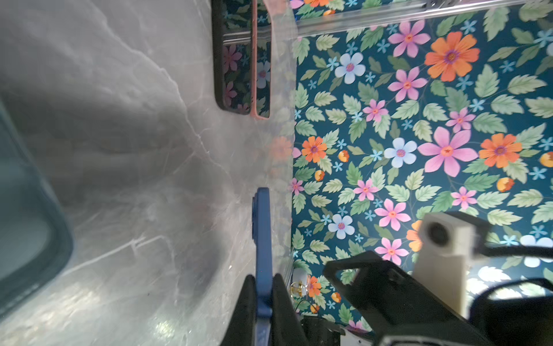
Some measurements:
- For this photo, is the spot at pixel column 42, row 278 or the spot at pixel column 147, row 69 closer to the camera?
- the spot at pixel column 42, row 278
- Can you see whether the spot at pixel column 376, row 89 or the spot at pixel column 139, row 189 is farther from the camera?
- the spot at pixel column 376, row 89
- distance from camera to the spot at pixel column 325, row 167? A rough figure will do.
- 69 cm
- Need depth of the spot at pixel column 458, row 91 from the camera. A rough figure will do.
- 54 cm
